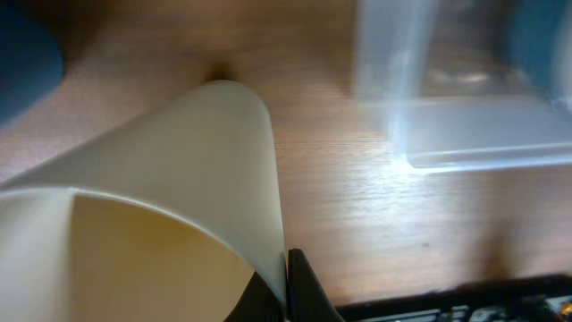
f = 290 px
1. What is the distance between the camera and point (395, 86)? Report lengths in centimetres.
25.6
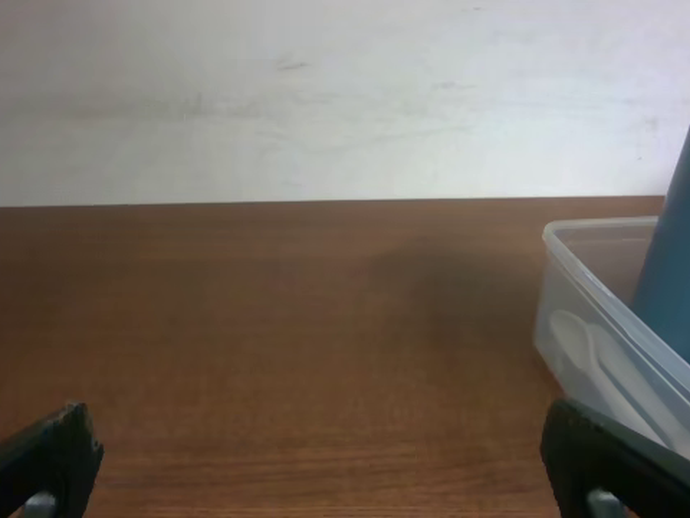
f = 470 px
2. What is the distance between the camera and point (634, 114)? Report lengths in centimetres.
59.2
